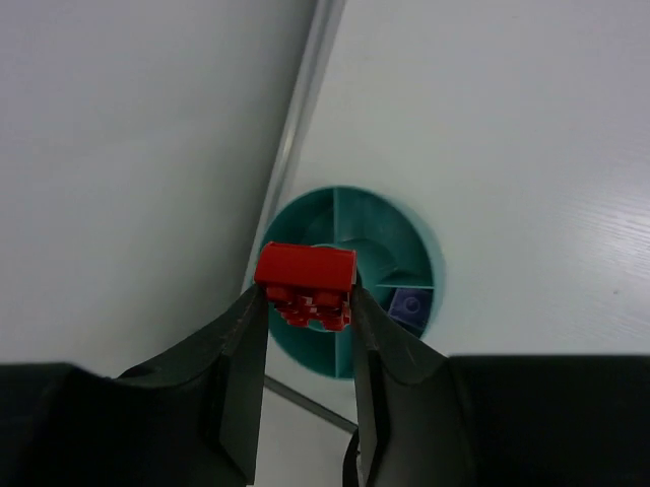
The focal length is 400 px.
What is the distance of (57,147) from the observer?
292mm

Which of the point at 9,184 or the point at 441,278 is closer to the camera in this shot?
the point at 9,184

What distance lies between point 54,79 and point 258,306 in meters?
0.26

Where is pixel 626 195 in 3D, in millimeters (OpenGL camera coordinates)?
(228, 37, -302)

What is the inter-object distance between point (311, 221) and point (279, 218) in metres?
0.06

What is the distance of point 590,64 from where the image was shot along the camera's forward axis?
30.8 cm

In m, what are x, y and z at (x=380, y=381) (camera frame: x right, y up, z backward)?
(0.010, -0.026, -0.076)

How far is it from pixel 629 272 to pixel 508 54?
0.20 meters

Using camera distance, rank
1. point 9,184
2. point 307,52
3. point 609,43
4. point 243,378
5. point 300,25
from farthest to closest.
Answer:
1. point 300,25
2. point 307,52
3. point 609,43
4. point 9,184
5. point 243,378

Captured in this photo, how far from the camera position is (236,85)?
423mm

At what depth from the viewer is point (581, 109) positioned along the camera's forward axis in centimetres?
31.2

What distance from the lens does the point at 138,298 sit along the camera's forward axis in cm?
41.2

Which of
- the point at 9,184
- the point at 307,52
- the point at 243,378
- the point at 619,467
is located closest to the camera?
the point at 619,467

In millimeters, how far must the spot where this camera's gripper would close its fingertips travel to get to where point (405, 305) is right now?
185

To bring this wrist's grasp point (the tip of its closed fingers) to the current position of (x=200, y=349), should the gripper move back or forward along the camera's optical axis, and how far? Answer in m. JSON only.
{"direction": "back", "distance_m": 0.064}

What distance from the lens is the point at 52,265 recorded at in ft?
1.05

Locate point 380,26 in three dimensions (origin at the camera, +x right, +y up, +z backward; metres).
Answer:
(0.048, 0.205, -0.372)

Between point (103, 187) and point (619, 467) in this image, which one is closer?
point (619, 467)

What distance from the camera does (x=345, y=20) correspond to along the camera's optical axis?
385 millimetres

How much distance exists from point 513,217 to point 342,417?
10.02 inches

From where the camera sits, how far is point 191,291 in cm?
47.8

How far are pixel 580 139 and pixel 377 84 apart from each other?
18.0 centimetres

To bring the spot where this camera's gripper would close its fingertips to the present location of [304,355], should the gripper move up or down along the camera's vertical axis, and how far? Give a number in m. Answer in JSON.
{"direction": "down", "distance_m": 0.072}

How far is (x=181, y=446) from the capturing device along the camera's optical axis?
6.1cm

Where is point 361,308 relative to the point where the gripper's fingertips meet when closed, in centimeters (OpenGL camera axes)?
(1.6, -0.1, 3.2)

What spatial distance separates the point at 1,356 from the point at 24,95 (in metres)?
0.20

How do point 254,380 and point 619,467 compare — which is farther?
point 254,380
